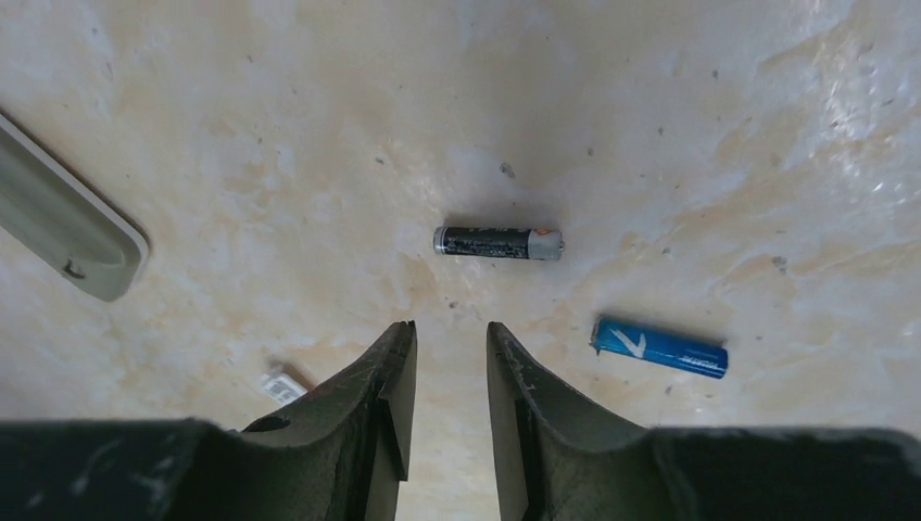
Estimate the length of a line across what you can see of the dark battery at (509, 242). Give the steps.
Real span ≈ 4.3 cm
Opposite edges: (433, 239), (564, 245)
Span in the image = √((564 - 433)² + (245 - 239)²) = 131 px
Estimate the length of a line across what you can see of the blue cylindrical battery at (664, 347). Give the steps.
Real span ≈ 4.3 cm
Opposite edges: (593, 331), (727, 362)
Span in the image = √((727 - 593)² + (362 - 331)²) = 138 px
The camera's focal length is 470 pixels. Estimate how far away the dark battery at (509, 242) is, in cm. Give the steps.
Distance from the camera = focal length · real span / span in the image = 470 · 4.3 / 131 = 15.4 cm
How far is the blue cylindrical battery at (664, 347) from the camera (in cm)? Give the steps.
Distance from the camera = focal length · real span / span in the image = 470 · 4.3 / 138 = 14.6 cm
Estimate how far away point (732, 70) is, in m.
0.12
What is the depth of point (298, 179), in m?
0.17
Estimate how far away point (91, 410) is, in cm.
34.7
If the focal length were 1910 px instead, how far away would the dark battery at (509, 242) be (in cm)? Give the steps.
Distance from the camera = focal length · real span / span in the image = 1910 · 4.3 / 131 = 62.7 cm
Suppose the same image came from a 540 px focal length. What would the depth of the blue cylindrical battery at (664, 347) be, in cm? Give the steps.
Distance from the camera = focal length · real span / span in the image = 540 · 4.3 / 138 = 16.8 cm
